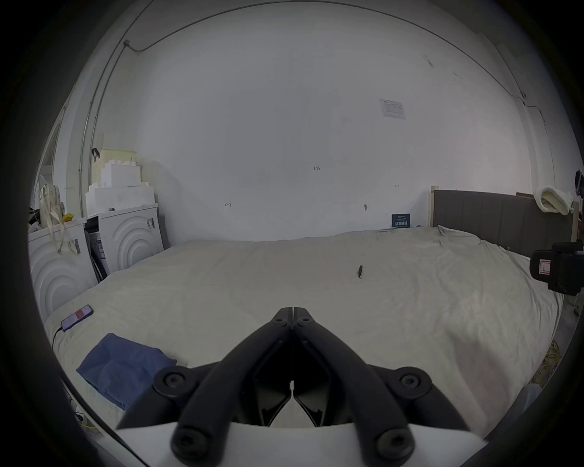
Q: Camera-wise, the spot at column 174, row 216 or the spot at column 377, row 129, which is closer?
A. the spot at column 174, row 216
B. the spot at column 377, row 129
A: B. the spot at column 377, row 129
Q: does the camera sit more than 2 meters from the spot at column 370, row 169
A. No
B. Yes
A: A. No
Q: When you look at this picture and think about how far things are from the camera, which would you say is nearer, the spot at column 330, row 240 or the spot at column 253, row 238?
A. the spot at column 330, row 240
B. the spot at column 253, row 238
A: A. the spot at column 330, row 240
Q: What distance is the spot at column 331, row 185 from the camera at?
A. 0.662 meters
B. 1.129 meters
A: B. 1.129 meters
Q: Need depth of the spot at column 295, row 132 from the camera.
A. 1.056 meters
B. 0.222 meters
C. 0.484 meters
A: A. 1.056 meters
